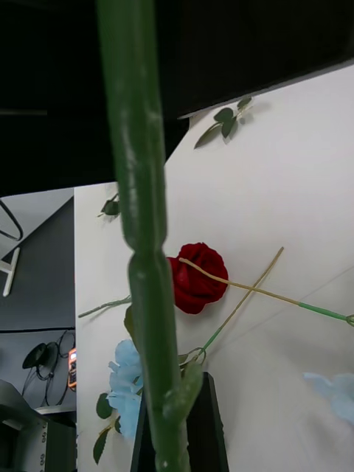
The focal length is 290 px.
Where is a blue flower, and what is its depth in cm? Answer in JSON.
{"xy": [127, 377], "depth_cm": 32.6}
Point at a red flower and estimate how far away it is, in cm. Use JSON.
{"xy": [192, 290], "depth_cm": 38.0}
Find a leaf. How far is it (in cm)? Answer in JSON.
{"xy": [102, 407], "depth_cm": 42.3}
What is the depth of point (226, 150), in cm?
55.0
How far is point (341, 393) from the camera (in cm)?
26.6
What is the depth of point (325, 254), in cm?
34.0
